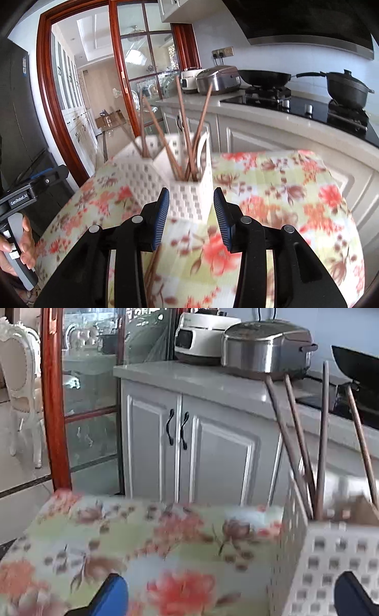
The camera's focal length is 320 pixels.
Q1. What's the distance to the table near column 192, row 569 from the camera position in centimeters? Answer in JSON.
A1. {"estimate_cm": 36.0}

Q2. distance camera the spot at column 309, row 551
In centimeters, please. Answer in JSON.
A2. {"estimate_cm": 20.6}

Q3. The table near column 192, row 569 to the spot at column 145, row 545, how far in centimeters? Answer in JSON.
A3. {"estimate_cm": 7.4}

